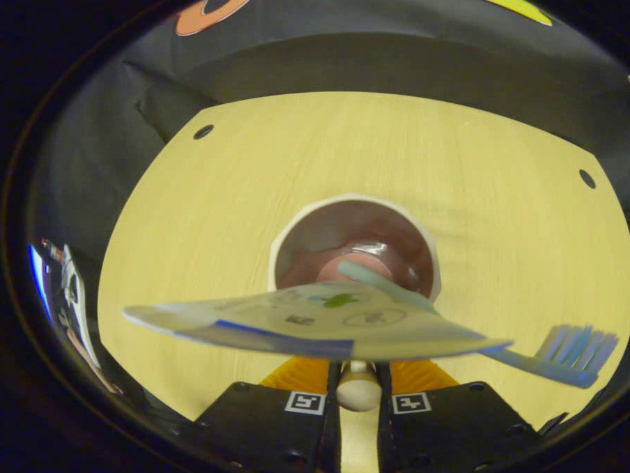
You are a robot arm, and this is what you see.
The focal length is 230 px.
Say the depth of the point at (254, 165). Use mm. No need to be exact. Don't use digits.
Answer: Three hundred nine millimetres.
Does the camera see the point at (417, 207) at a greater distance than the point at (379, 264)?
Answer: Yes.
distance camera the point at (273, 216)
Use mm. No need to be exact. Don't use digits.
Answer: Two hundred sixty-two millimetres.
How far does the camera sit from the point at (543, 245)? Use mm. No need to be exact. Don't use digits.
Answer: One hundred sixty-five millimetres.
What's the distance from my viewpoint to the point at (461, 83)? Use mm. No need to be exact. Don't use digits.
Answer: Two hundred forty-four millimetres.
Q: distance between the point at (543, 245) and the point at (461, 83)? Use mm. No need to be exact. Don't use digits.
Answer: Three hundred forty-eight millimetres.
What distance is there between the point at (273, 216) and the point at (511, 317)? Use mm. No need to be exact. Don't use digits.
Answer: Three hundred one millimetres.
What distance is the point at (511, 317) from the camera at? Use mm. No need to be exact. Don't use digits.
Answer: One hundred fifty millimetres.
